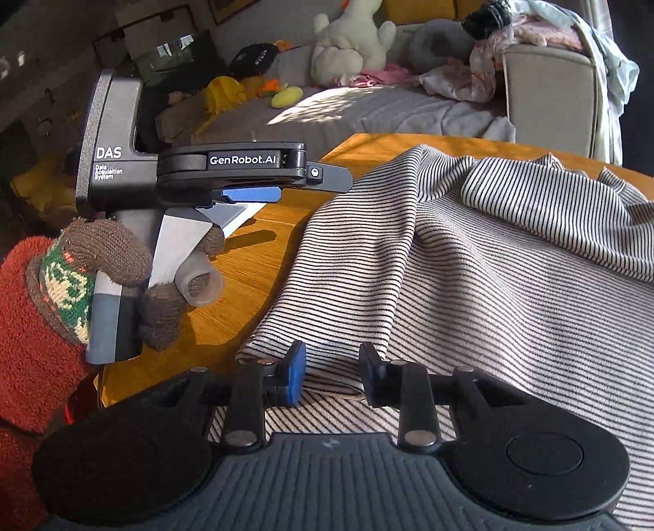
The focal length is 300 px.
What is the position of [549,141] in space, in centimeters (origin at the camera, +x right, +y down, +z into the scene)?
(53.6, -33.5, 55.5)

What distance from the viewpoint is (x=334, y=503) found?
0.131 ft

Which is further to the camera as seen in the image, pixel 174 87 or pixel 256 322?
pixel 174 87

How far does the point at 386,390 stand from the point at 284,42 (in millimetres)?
2251

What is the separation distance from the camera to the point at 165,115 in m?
1.84

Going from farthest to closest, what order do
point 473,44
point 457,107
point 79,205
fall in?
1. point 473,44
2. point 457,107
3. point 79,205

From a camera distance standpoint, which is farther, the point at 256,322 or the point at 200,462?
the point at 256,322

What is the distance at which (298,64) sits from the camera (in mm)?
1529

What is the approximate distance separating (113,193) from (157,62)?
3080 mm

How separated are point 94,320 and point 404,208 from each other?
244mm

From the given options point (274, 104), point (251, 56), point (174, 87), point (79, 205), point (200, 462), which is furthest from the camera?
point (174, 87)

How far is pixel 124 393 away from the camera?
0.715 ft

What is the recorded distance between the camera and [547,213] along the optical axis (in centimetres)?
20.0

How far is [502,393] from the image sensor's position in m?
0.07

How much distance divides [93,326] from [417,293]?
21.4cm

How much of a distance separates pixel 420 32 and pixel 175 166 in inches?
53.83

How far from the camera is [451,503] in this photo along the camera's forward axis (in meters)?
0.04

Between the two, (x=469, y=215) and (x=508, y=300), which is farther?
(x=469, y=215)

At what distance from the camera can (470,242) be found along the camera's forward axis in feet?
0.69

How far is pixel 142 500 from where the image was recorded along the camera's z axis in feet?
0.11

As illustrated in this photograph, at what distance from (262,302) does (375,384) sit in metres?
0.17

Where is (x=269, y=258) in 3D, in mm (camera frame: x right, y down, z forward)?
(-60, -19, 298)

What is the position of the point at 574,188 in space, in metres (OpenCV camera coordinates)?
(0.227, -0.084, 0.209)
